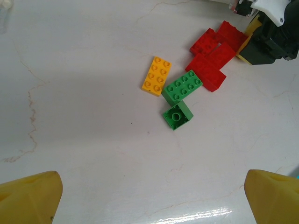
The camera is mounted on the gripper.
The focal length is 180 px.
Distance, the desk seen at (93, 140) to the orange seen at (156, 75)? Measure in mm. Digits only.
140
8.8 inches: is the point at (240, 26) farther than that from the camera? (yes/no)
yes
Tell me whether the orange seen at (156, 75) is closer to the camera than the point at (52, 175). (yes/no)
no
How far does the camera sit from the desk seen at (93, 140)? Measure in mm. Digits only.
266
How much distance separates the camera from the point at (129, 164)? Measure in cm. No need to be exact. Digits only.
27
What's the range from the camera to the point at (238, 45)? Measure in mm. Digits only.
338
